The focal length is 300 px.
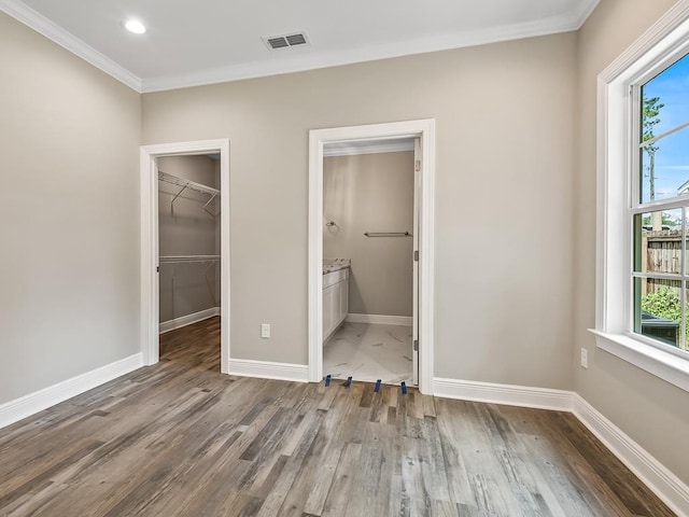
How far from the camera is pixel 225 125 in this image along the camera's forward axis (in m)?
2.72

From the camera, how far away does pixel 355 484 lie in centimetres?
145

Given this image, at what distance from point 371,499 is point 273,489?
1.49 feet

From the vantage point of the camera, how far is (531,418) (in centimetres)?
202

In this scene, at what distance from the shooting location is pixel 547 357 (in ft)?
7.11

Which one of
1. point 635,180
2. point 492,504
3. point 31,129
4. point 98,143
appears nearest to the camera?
point 492,504

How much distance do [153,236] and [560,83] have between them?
3.60 metres

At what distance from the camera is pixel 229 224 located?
8.89 feet

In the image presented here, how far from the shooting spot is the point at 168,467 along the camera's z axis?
156 cm

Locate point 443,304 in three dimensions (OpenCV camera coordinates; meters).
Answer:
(0.75, 0.35, 2.32)

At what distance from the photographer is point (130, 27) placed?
7.13 ft

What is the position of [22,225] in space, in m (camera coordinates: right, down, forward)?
(-2.16, -0.22, 2.04)

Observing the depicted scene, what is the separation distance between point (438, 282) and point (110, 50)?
3.18 m

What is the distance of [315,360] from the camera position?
8.40 feet

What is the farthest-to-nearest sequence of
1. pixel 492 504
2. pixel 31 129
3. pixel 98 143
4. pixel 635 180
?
pixel 98 143, pixel 31 129, pixel 635 180, pixel 492 504

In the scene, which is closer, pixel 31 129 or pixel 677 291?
pixel 677 291

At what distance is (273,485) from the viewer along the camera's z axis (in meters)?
1.44

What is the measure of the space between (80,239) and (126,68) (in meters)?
1.56

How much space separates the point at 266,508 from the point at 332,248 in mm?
3756

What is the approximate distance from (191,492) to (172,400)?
105 centimetres

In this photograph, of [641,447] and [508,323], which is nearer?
[641,447]

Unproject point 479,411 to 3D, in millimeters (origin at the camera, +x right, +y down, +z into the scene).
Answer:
(936, 1063, 2111)

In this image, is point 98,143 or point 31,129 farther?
point 98,143
